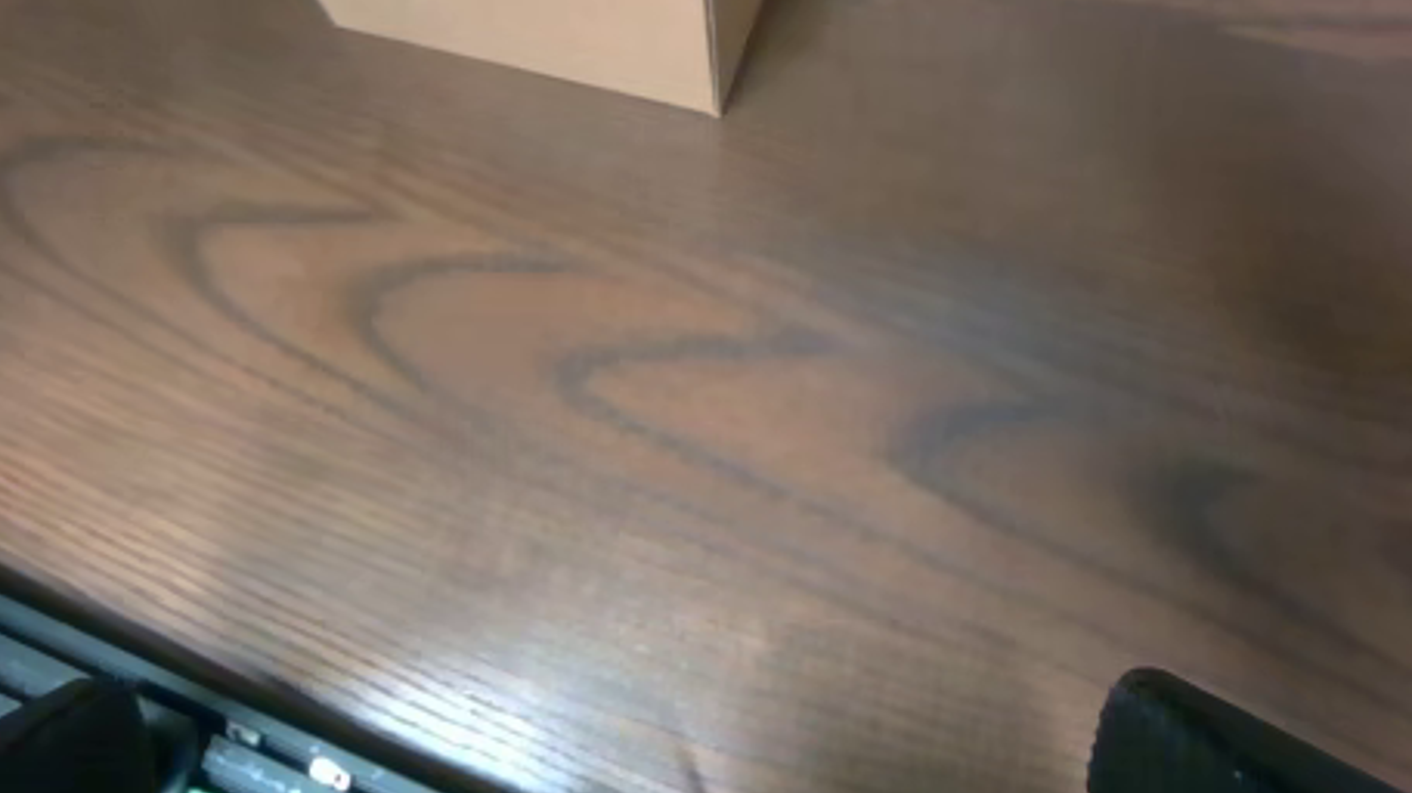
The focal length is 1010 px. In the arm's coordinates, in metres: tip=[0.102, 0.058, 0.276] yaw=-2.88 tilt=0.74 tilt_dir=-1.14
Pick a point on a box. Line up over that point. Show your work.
Box: pixel (527, 13)
Spot straight below the gripper: (730, 706)
Gap right in the image ≈ -0.072 m
Gap up in the image ≈ 0.266 m
Image right, in the arm's axes = (cos(yaw), sin(yaw)) = (cos(-2.88), sin(-2.88)) = (-0.966, -0.259)
Image up, in the arm's axes = (-sin(yaw), cos(yaw)) = (0.259, -0.966)
Move = gap right × image right + gap up × image up = -0.072 × (-0.966, -0.259) + 0.266 × (0.259, -0.966) = (0.138, -0.238) m
Goal = tip + move = (0.102, 0.058) + (0.138, -0.238) = (0.240, -0.180) m
Length of the move = √(0.138² + (-0.238)²) = 0.275 m
Lined up to begin with (within 0.02 m)? 0.275 ≥ 0.02, so no
